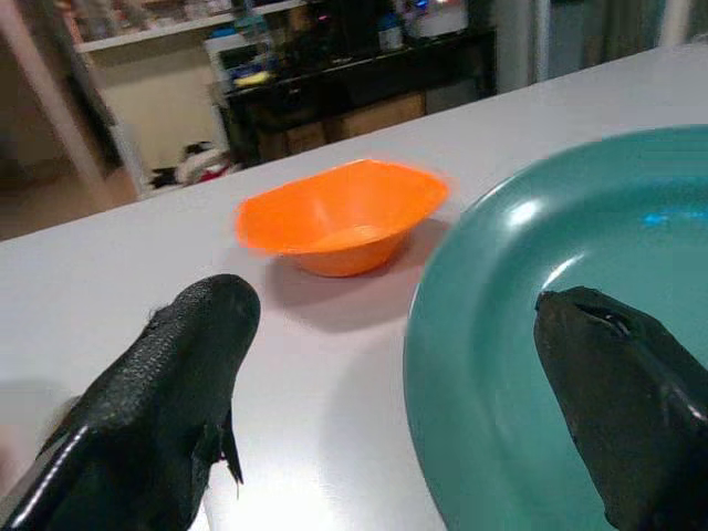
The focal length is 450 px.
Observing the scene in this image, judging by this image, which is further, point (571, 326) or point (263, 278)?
point (263, 278)

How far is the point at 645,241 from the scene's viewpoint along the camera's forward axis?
181 millimetres

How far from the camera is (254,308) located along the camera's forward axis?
96 millimetres

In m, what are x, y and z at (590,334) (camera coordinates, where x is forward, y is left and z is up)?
(0.081, -0.043, -0.012)

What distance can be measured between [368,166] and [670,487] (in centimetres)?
42.5

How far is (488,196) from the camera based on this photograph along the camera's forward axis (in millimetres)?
193

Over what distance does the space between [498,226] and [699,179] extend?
0.08 metres

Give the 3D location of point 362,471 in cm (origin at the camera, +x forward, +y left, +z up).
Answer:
(22.3, -0.4, -10.1)

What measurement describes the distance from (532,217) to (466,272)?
0.130ft

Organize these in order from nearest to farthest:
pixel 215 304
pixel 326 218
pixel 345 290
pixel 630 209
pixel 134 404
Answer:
pixel 134 404 → pixel 215 304 → pixel 630 209 → pixel 345 290 → pixel 326 218

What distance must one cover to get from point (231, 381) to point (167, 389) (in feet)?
0.08

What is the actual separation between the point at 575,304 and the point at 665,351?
2.0cm

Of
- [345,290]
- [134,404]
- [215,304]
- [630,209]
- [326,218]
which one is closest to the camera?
[134,404]

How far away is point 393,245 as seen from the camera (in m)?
0.36

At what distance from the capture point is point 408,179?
41.4 cm

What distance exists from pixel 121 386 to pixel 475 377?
0.414ft

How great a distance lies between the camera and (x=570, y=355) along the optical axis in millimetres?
87

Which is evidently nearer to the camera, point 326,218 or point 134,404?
point 134,404

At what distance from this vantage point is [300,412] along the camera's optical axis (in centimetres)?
26.4

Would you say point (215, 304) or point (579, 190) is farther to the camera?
point (579, 190)

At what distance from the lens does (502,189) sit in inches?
7.58

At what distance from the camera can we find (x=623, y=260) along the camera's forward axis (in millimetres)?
182

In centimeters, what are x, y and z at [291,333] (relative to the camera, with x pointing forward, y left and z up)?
(32.9, 4.6, -4.7)
